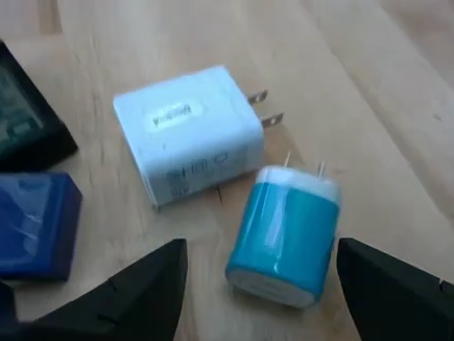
Prompt: Numbering them 1 and 2 from the right in this photo, which gets number 1, the teal plug or the white charger?
Response: the teal plug

Prompt: Sweeping a sheet leftward across the whole view, which ends up covered first: the white charger or the teal plug?
Response: the teal plug

